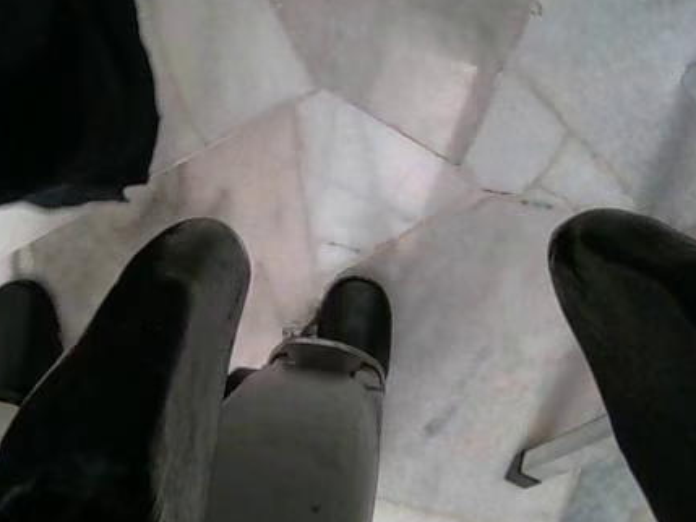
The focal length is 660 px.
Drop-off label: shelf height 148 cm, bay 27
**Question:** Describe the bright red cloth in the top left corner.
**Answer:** The cloth in the top left corner is black, not red, and it hangs down with an uneven lower edge.

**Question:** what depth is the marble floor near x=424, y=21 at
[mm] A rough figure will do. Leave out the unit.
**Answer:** 621

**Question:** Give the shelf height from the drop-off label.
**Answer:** 148 cm

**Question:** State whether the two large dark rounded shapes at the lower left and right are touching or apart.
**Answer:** They are apart, with a wide gap between them.

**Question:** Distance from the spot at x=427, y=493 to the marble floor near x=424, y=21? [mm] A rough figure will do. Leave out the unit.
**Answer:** 458

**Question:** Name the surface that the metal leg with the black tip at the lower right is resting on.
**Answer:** It is resting on the pale stone floor.

